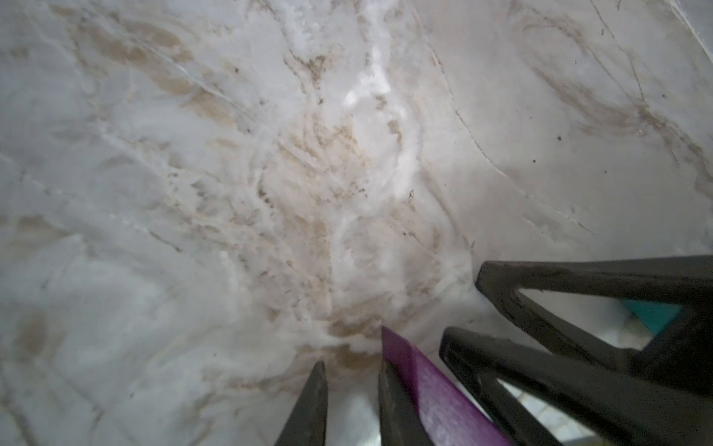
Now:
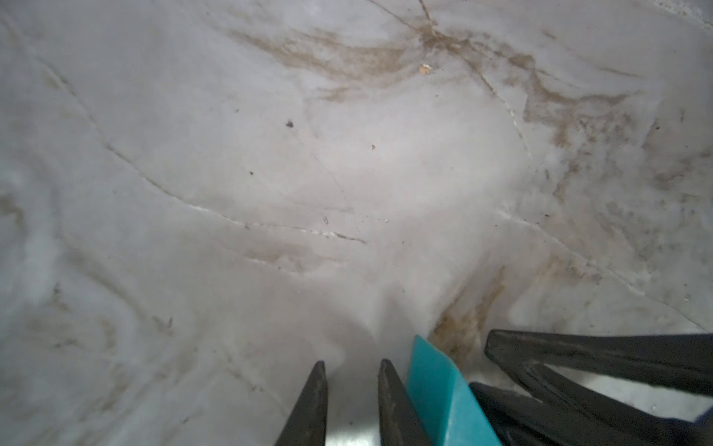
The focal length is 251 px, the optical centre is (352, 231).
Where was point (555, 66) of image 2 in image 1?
out of view
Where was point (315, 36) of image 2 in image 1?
[579, 88]
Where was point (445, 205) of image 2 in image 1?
[643, 229]
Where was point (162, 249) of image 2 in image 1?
[476, 192]
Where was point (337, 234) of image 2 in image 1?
[578, 223]
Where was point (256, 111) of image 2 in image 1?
[541, 122]
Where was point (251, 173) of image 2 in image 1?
[534, 161]
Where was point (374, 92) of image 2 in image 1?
[609, 136]
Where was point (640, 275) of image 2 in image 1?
out of view
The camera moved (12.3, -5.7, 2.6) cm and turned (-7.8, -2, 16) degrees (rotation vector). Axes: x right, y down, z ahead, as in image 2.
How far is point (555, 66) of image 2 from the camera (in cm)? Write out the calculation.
In image 1: out of view, so can't triangulate
Depth by eye ≈ 12.0 cm
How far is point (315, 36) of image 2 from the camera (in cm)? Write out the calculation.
In image 1: (579, 88)
Lens distortion: small, but non-square pixels can throw off triangulation
Depth by eye ≈ 10.2 cm
